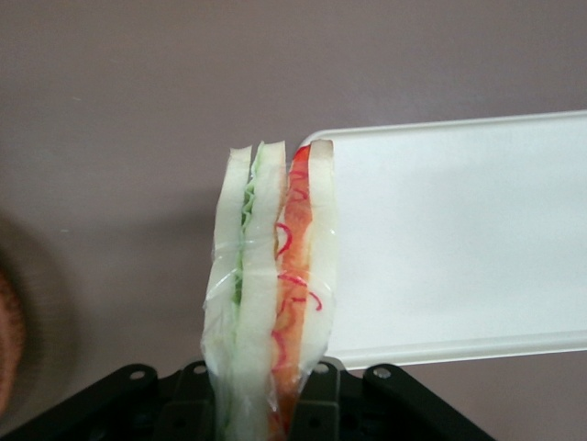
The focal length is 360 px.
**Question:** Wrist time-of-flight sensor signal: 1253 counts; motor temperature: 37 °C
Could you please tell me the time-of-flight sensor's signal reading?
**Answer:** The time-of-flight sensor's signal reading is 1253 counts.

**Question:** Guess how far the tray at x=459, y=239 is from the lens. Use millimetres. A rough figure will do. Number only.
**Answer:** 393

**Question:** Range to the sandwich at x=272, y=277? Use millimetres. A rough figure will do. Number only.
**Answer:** 127

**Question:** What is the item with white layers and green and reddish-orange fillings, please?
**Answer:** A wrapped sandwich

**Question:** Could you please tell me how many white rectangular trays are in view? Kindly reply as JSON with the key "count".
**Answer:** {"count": 1}

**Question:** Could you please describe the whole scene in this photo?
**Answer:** A black gripper at the bottom of the photo is holding a sandwich in clear wrapping, with layers of white bread and green and reddish-orange fillings. A white rectangular tray with nothing on it lies to the right on a plain greyish-brown surface. At the left edge, part of a round, blurry brownish object can be seen.

